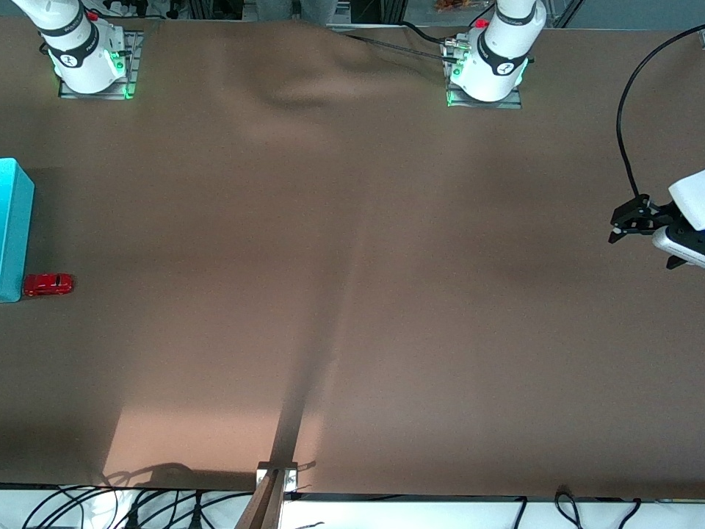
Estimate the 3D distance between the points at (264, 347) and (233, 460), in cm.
23.5
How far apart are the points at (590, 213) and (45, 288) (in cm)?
127.6
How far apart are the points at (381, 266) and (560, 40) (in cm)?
84.0
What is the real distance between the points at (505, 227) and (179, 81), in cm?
90.3
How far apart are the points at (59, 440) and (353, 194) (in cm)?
84.2
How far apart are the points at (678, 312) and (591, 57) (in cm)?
70.2
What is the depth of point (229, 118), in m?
1.230
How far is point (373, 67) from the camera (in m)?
1.254
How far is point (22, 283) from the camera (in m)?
1.067
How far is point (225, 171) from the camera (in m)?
1.184
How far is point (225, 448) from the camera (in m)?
0.978
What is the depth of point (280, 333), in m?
1.053
